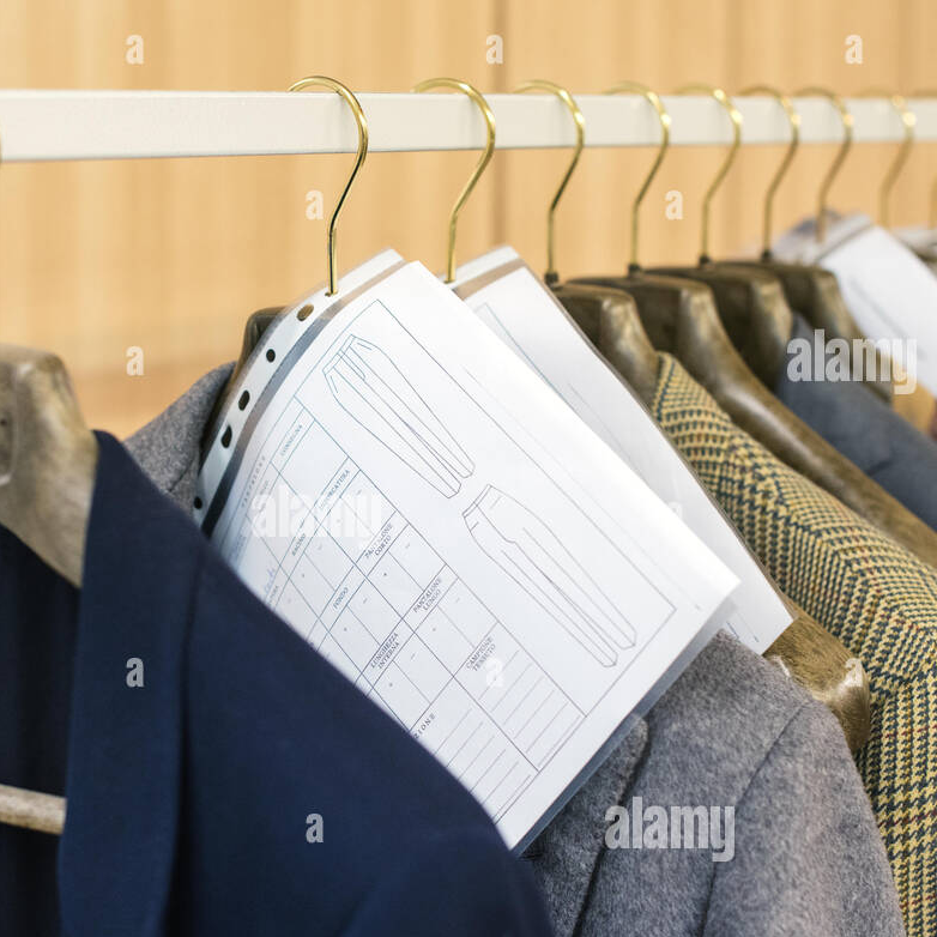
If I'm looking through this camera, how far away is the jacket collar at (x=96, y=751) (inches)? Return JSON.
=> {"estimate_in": 39.3}
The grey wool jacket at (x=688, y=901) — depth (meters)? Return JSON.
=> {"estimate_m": 1.110}
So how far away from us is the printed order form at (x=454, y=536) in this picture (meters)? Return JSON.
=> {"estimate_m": 1.103}
